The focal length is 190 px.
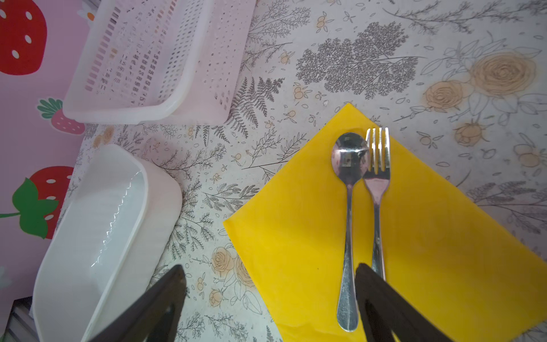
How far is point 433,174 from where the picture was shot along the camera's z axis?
0.542 ft

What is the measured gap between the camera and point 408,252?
0.524 ft

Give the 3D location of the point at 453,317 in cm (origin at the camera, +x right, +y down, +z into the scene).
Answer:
(13.4, 10.4, 14.1)

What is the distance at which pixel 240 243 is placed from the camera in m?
0.221

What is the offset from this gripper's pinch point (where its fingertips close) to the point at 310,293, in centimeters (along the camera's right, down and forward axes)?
(3.9, 6.3, 8.9)

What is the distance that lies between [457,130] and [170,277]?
235 mm

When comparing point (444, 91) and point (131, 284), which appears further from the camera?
point (131, 284)

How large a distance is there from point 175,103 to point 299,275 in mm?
192

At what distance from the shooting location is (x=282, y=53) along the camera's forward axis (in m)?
0.268

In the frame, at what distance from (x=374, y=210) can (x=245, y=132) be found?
177 millimetres

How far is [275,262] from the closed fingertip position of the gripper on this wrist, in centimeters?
11.8

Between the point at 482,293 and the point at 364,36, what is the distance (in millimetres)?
246

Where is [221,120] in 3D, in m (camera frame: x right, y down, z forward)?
(-0.067, -0.059, 0.264)

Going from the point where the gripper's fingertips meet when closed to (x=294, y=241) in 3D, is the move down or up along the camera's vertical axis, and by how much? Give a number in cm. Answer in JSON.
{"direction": "down", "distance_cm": 2.3}

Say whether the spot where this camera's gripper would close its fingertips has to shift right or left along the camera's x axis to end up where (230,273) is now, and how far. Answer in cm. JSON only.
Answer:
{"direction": "left", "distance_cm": 4.5}

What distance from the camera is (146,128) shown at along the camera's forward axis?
366mm

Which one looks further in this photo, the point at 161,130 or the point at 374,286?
the point at 161,130

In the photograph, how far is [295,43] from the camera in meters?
0.263

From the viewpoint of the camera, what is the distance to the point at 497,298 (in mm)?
134

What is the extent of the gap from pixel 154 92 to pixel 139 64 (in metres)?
0.048

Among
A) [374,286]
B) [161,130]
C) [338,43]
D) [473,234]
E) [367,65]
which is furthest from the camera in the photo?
[161,130]

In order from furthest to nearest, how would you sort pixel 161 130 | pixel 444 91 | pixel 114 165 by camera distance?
1. pixel 161 130
2. pixel 114 165
3. pixel 444 91

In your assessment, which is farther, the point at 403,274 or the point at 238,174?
the point at 238,174

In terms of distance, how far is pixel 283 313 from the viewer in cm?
19.0

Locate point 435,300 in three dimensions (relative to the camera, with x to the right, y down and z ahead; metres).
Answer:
(0.126, 0.096, 0.146)

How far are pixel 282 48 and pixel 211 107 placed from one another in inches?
5.12

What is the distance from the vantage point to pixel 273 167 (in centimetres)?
23.4
